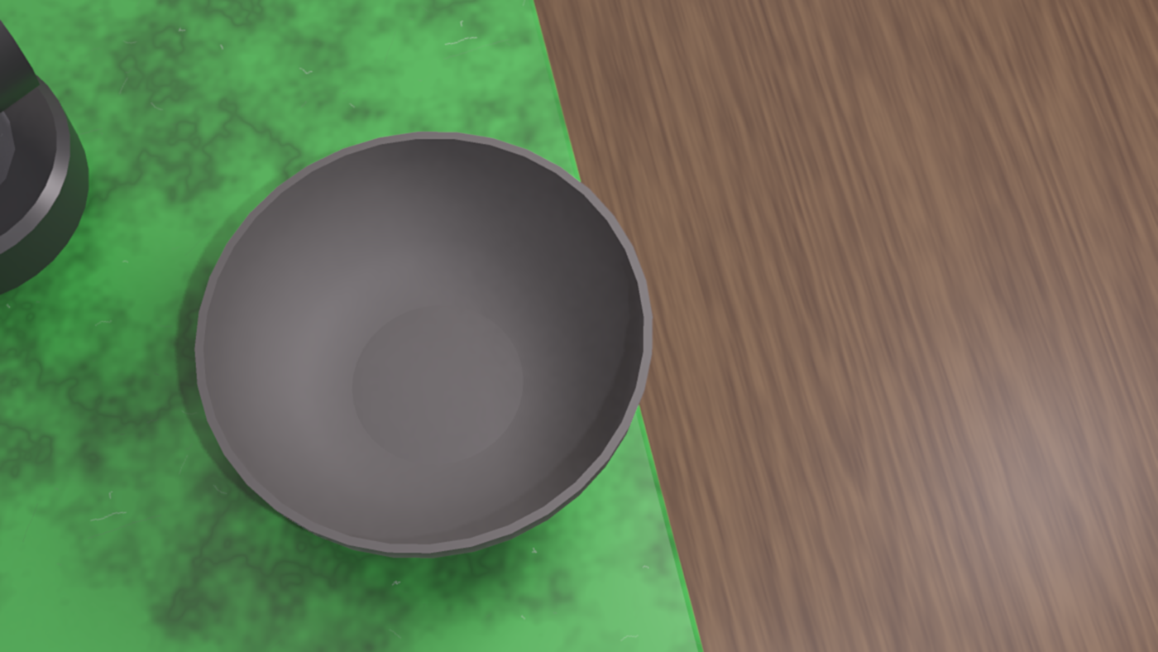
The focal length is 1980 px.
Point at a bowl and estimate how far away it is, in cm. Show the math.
Position in the image: (424, 344)
Opposite edges: (195, 344), (651, 344)
Span in the image = 651 - 195 = 456 px
True span: about 16.0 cm
Depth = focal length * true span / span in the image = 1980 * 16.0 / 456 = 69.5 cm
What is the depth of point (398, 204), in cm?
74.4
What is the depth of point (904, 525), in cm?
161.5
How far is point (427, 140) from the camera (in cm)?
72.3
